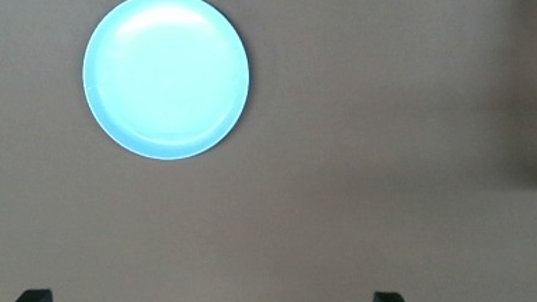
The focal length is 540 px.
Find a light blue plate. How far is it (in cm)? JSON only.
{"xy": [166, 63], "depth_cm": 60.7}
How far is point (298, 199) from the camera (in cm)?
62.7
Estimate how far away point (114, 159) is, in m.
0.632
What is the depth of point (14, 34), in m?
0.616
